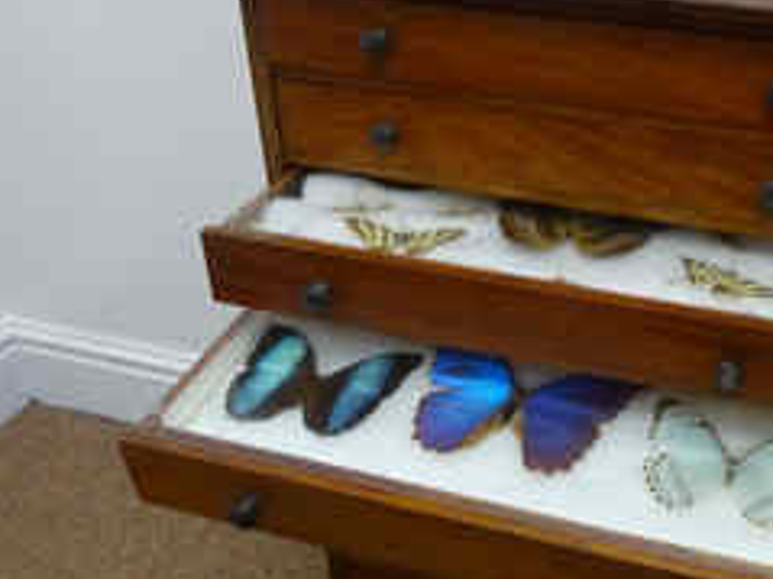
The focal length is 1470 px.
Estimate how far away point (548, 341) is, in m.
0.920
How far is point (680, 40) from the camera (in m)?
0.874
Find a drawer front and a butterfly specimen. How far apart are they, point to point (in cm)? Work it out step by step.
Drawer front: pixel (473, 548), depth ≈ 89.2 cm
Butterfly specimen: pixel (502, 399), depth ≈ 96.6 cm
Gap in the image plane ≈ 8.7 cm
Depth gap = 96.6 − 89.2 = 7.4 cm
Total distance = √(gap in the image plane² + depth gap²) = √(8.7² + 7.4²) = 11.4 cm
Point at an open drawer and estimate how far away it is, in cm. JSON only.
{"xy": [525, 509], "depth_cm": 89.2}
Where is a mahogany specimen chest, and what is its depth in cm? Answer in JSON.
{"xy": [629, 121], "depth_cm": 91.1}
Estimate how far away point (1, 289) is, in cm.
161.4
